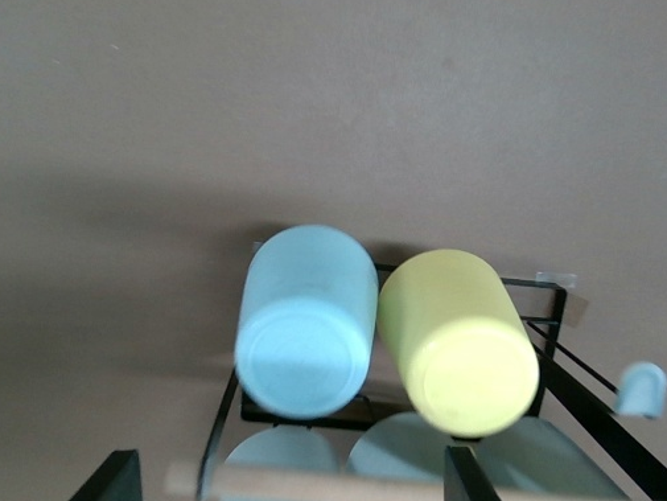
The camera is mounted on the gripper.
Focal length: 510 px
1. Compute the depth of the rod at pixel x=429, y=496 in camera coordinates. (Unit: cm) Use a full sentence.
The rod at pixel x=429, y=496 is at a depth of 20.6 cm.
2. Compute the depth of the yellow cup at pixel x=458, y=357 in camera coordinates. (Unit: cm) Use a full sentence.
The yellow cup at pixel x=458, y=357 is at a depth of 21.7 cm.
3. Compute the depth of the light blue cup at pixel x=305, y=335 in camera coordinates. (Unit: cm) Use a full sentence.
The light blue cup at pixel x=305, y=335 is at a depth of 21.1 cm.
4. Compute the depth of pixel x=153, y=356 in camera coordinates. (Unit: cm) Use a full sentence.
Pixel x=153, y=356 is at a depth of 38.0 cm.
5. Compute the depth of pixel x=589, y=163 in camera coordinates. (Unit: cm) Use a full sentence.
Pixel x=589, y=163 is at a depth of 36.6 cm.
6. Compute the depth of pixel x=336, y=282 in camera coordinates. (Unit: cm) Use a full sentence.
Pixel x=336, y=282 is at a depth of 22.9 cm.
